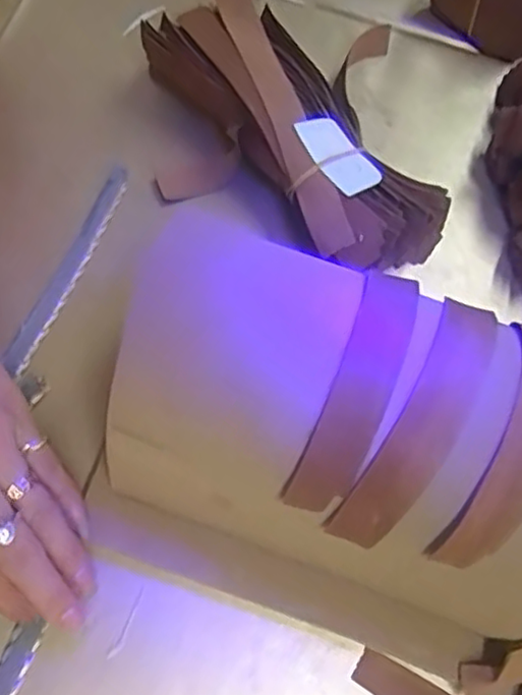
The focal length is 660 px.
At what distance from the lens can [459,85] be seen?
0.42 meters

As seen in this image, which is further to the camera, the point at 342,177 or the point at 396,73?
the point at 396,73

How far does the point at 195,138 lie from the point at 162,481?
0.681 ft

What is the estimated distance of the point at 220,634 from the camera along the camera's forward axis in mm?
284

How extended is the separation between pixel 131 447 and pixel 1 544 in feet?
0.20

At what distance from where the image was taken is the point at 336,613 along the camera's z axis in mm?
291

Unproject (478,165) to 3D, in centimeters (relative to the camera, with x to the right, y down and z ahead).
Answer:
(12.6, -10.6, 39.9)

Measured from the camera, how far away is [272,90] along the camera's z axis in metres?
0.36

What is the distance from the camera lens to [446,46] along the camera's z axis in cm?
43.8

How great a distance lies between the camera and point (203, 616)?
28.6cm

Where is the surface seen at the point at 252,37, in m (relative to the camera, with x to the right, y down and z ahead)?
(-0.005, -0.169, 0.370)

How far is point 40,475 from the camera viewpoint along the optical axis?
10.59 inches

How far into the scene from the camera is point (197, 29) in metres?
0.37

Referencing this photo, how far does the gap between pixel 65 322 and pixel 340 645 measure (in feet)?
0.67

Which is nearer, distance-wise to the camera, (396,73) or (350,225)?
(350,225)

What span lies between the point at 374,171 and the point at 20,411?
0.21 meters

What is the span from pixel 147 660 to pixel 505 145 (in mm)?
324

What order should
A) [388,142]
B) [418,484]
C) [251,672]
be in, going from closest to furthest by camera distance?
[418,484]
[251,672]
[388,142]

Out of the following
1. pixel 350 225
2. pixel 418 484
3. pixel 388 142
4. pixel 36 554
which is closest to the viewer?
pixel 418 484

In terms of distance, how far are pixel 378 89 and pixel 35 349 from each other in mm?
256

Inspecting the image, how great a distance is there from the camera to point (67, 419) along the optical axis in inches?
12.66

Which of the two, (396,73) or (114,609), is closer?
(114,609)

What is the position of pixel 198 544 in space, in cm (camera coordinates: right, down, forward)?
(-2.8, 8.9, 29.4)
